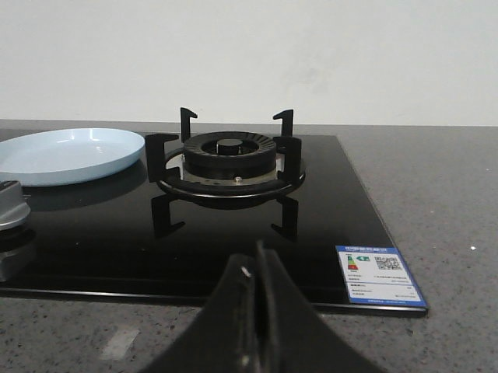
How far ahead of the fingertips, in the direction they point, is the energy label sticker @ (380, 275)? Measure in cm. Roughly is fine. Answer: About 13 centimeters, forward only.
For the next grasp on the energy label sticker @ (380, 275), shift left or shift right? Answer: Right!
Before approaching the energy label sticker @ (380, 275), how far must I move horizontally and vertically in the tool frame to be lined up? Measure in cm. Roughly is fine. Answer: Move the gripper 9 centimeters to the right and 8 centimeters down.
